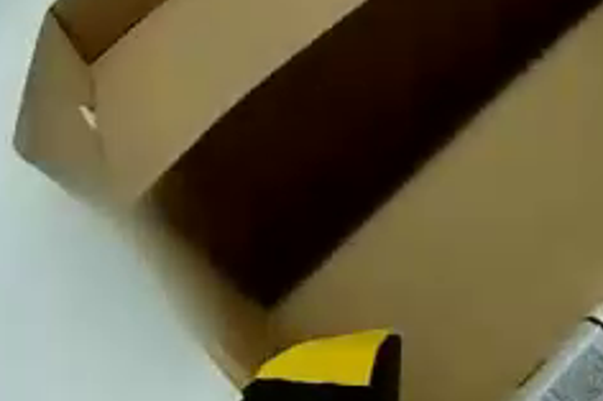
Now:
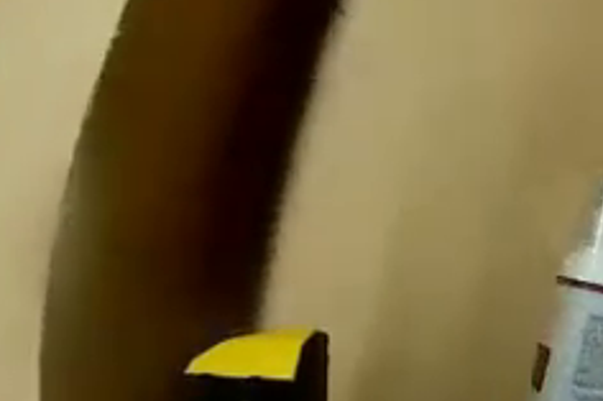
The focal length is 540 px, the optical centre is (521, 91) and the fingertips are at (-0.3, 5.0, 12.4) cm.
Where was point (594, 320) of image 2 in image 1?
[591, 351]
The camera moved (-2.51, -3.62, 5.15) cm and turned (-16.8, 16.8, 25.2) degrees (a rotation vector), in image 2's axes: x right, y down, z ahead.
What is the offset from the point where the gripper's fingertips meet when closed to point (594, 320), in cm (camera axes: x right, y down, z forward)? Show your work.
Same point in image 1: (591, 351)
Lens distortion: significant, but it mostly cancels in the depth
With the camera's turn undone = (591, 351) rotated by (16.8, -16.8, -25.2) degrees = (498, 161)
Disparity in y = 161 - 320 = -159 px
Pixels from centre = 161 - 91 = 70 px
Depth = (focal length × move down - pixels from centre × move ahead) / disparity = (540 × (-3.62) - 70 × 5.15) / (-159) = (-1954.8 - 360.5) / (-159) = -2315.3 / (-159) = 14.6 cm
Right of the camera ≈ 2.1 cm
Down from the camera ≈ 6.6 cm
From the fingertips = (right, down, depth) - fingertips = (2.1, 6.6, 14.6) - (-0.3, 5.0, 12.4) = (2.4, 1.6, 2.2) cm
Between the fingers? no
